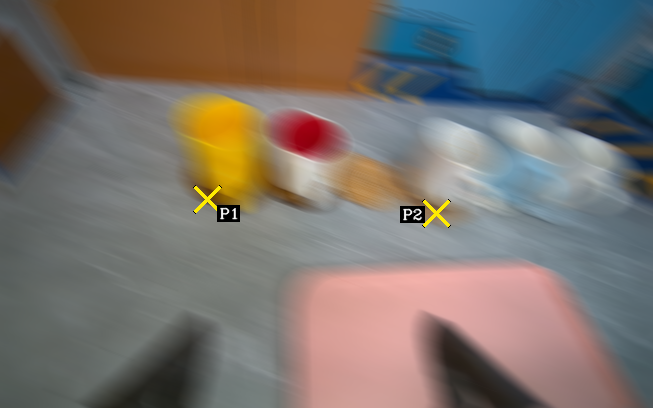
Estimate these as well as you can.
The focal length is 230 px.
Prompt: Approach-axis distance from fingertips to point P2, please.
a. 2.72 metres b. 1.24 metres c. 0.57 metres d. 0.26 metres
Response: d. 0.26 metres

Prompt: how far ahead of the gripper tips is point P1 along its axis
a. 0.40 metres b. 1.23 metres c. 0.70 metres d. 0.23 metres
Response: d. 0.23 metres

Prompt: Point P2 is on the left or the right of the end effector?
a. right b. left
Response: a. right

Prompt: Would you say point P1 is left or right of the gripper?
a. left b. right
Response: a. left

